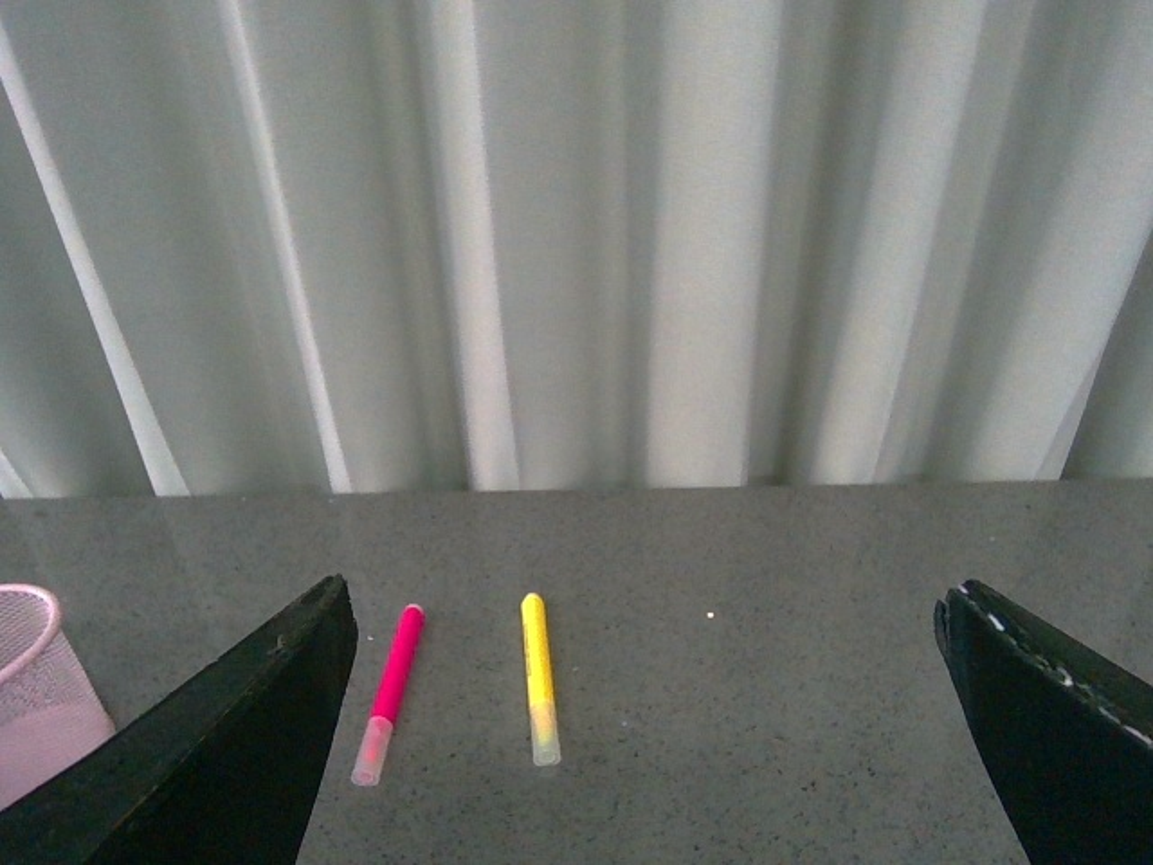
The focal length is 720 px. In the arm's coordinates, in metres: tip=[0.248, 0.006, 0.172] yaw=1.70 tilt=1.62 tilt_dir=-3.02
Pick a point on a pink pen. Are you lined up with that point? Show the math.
Pink pen: at (386, 707)
Going straight down, the gripper lands: below the image
Offset right in the image: about -0.129 m
Offset up in the image: about 0.233 m
Image right, in the arm's axes = (cos(yaw), sin(yaw)) = (cos(1.70), sin(1.70)) = (-0.129, 0.992)
Image up, in the arm's axes = (-sin(yaw), cos(yaw)) = (-0.992, -0.129)
Move = offset right * image right + offset up * image up = -0.129 * (-0.129, 0.992) + 0.233 * (-0.992, -0.129) = (-0.214, -0.158) m
New position = tip + move = (0.248, 0.006) + (-0.214, -0.158) = (0.034, -0.152) m
Length of the move = sqrt((-0.214)^2 + (-0.158)^2) = 0.266 m
Lined up (within 0.02 m)? 0.266 >= 0.02, so no
